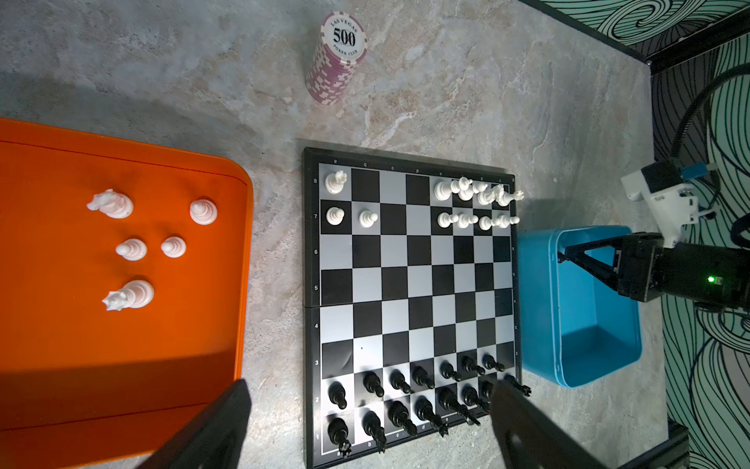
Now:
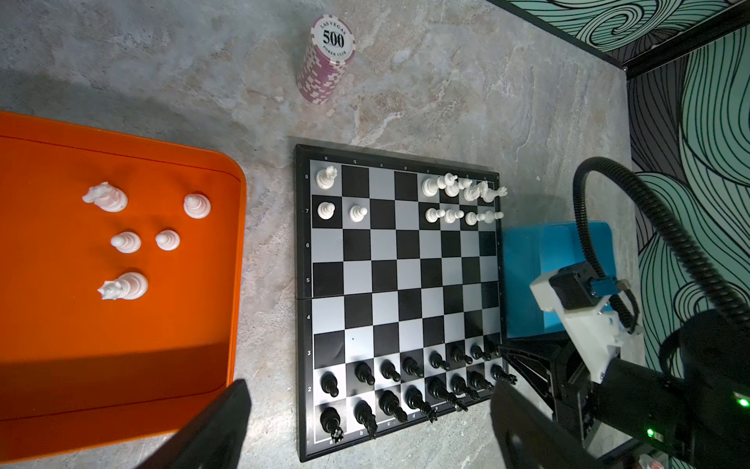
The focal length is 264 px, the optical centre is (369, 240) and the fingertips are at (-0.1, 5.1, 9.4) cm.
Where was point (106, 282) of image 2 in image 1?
[111, 292]
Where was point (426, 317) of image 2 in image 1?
[437, 326]
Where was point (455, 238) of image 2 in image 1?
[468, 244]
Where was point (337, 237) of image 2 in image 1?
[346, 243]
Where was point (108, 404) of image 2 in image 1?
[113, 412]
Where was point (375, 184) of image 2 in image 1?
[385, 188]
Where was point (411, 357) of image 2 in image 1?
[421, 367]
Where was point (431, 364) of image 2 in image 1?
[441, 374]
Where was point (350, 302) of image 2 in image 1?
[359, 310]
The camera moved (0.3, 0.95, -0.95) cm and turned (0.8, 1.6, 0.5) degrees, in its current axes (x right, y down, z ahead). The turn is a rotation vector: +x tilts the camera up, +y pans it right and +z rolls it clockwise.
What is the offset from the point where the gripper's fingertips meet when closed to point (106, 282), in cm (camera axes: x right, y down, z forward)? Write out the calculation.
Match in image 1: (111, 292)
Lens distortion: small
Corrected for the turn = (111, 292) rotated by (-0.8, -1.6, -0.5) degrees = (96, 300)
Shift in y = 300 - 282 = 18 px
Pixels from centre = 300 - 240 = 60 px
Depth = (focal length × move down - pixels from centre × move ahead) / shift = (264 × 0.95 - 60 × (-0.95)) / 18 = (250.8 - (-57)) / 18 = 307.8 / 18 = 17.1 cm
Right of the camera ≈ -17.1 cm
Down from the camera ≈ 2.5 cm
From the fingertips = (right, down, depth) - fingertips = (-17.1, 2.5, 17.1) - (-0.1, 5.1, 9.4) = (-17.0, -2.6, 7.7) cm
Between the fingers? no
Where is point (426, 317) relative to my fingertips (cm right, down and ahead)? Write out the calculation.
Match in image 1: (437, 326)
Lens distortion: small, but non-square pixels can throw off triangulation
Depth by eye ≈ 30.9 cm
Right of the camera ≈ 6.7 cm
Down from the camera ≈ 8.4 cm
From the fingertips = (right, down, depth) - fingertips = (6.7, 8.4, 30.9) - (-0.1, 5.1, 9.4) = (6.8, 3.3, 21.5) cm
Between the fingers? no
